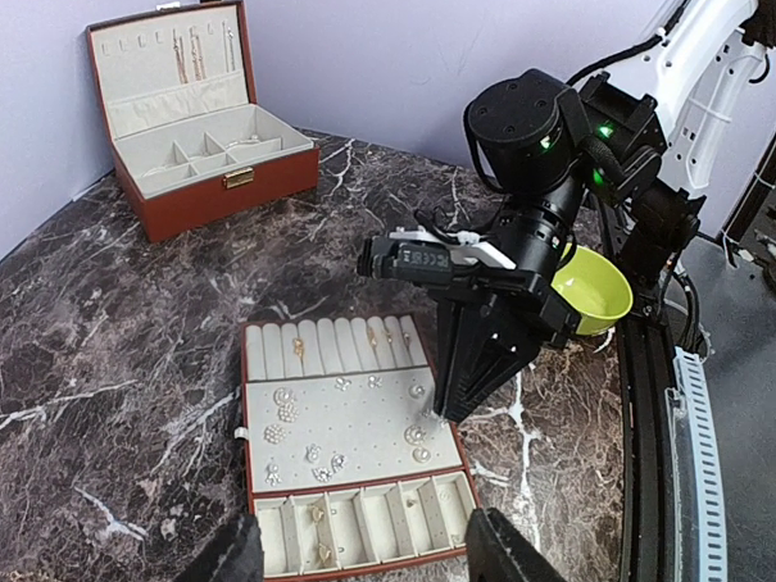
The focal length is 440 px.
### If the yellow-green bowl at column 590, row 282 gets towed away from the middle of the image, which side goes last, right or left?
left

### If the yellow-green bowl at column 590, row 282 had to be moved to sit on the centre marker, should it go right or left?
left

